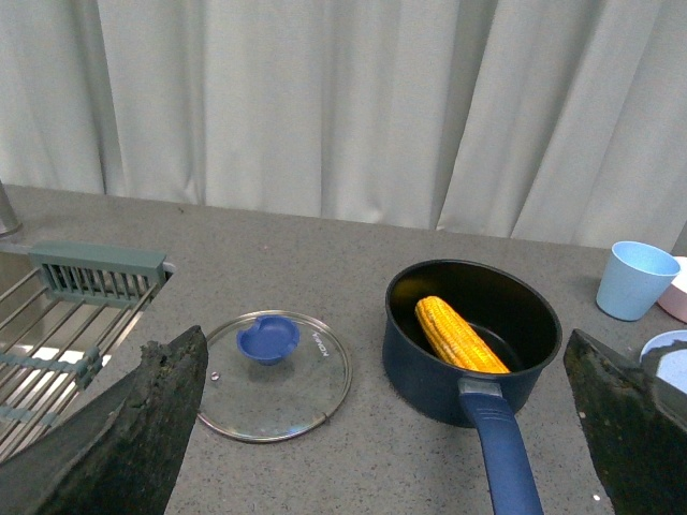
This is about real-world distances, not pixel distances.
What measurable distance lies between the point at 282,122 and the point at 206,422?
1.469 ft

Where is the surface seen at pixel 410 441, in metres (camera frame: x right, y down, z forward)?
(0.062, 0.163, 0.393)

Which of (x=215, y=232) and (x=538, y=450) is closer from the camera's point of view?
(x=538, y=450)

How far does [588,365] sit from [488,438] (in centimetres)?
23.4

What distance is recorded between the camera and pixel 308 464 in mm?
367

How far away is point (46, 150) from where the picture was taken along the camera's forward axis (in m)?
0.73

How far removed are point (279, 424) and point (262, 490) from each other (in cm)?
6.3

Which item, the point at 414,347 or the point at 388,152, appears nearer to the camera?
the point at 414,347

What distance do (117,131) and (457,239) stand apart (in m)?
0.58

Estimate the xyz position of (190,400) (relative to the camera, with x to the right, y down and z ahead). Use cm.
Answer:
(-3.2, 2.8, 8.9)

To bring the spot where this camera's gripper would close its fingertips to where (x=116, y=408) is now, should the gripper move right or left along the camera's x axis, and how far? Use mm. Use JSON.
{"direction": "left", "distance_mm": 48}

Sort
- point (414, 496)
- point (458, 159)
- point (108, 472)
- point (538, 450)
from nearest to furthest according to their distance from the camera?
point (108, 472) < point (414, 496) < point (538, 450) < point (458, 159)

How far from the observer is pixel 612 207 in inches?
26.95

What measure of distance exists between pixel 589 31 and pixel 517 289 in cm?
35.8

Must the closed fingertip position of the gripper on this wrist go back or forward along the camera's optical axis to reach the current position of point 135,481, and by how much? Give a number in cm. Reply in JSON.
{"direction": "back", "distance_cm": 3.0}

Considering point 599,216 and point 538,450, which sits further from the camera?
point 599,216

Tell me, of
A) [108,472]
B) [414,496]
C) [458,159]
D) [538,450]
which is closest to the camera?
[108,472]

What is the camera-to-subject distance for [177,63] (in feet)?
2.08

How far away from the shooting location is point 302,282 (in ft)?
1.93

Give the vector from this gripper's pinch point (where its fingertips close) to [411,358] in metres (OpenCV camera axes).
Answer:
(0.052, 0.067, 0.285)

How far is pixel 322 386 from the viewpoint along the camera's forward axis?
43.6cm

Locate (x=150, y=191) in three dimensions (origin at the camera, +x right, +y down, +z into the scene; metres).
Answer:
(-0.341, -0.129, 0.757)

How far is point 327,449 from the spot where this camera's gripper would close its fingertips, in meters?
0.32

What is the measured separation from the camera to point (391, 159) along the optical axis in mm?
666

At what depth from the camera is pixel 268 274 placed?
0.60 metres

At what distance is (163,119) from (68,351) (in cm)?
37.1

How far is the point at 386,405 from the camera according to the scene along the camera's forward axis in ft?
1.40
